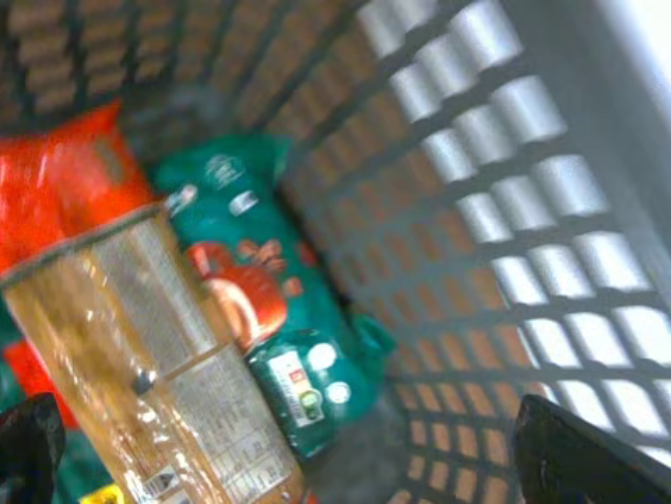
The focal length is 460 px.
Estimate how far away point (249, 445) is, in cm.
24.2
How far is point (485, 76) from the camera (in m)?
0.193
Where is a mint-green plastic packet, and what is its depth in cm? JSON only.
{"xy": [316, 364], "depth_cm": 26.7}
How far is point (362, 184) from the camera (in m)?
0.281
